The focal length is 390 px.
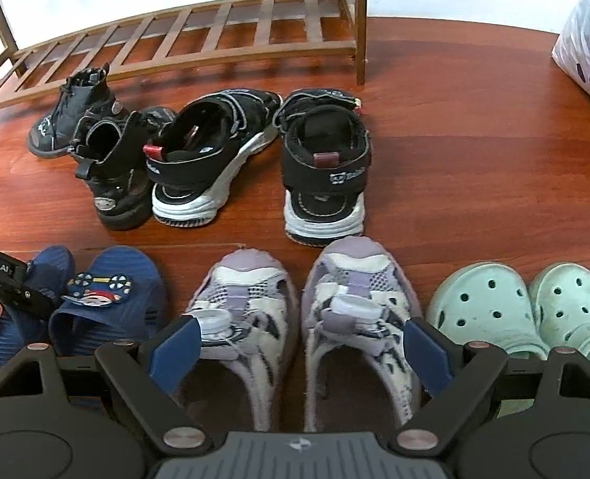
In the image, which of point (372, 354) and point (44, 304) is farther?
point (44, 304)

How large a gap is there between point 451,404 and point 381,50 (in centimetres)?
55.9

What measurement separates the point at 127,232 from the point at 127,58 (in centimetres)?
33.1

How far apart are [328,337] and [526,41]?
26.14 inches

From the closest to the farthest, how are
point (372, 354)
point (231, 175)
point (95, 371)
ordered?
point (95, 371) < point (372, 354) < point (231, 175)

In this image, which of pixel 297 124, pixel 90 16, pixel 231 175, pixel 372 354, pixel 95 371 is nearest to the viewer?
pixel 95 371

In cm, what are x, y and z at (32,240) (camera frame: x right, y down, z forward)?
(-28.6, 0.2, 36.4)

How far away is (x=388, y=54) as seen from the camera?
0.516 m

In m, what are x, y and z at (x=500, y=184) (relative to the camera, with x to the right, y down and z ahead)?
(0.211, -0.056, 0.364)

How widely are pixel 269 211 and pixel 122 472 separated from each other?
32.0 centimetres

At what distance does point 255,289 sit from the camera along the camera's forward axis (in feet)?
0.872

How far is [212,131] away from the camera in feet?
1.163

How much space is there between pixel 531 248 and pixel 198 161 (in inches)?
12.03

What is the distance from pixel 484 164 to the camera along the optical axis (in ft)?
1.251

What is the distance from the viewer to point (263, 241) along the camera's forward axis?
0.342 metres

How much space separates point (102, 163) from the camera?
0.303m

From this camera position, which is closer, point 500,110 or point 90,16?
point 500,110

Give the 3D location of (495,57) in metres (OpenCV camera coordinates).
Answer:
(0.314, -0.284, 0.513)

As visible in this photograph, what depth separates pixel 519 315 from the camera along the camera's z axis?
0.775 feet

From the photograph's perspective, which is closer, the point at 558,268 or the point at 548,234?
the point at 558,268

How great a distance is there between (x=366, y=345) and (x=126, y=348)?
135mm

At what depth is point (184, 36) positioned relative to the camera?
0.546 meters

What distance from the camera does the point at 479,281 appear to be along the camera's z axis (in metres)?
0.259
